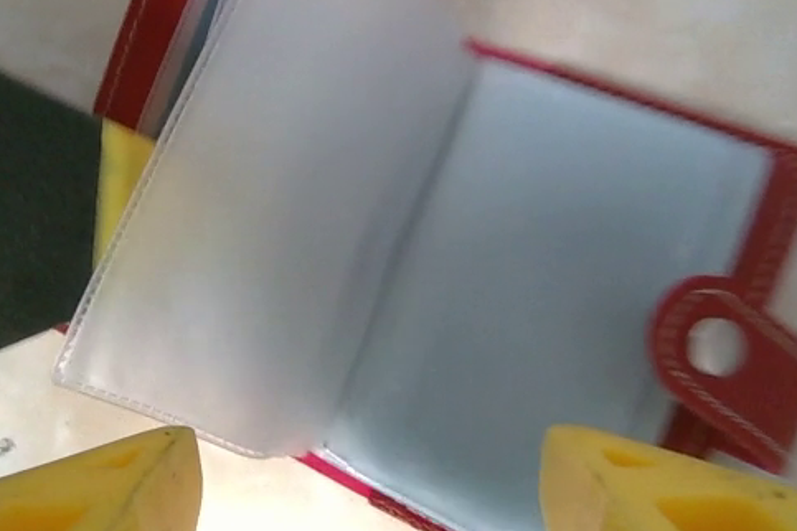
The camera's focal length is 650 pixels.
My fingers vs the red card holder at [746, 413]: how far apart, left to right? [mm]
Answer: Best guess: 70 mm right.
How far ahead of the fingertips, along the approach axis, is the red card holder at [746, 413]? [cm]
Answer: Looks like 2.2 cm.
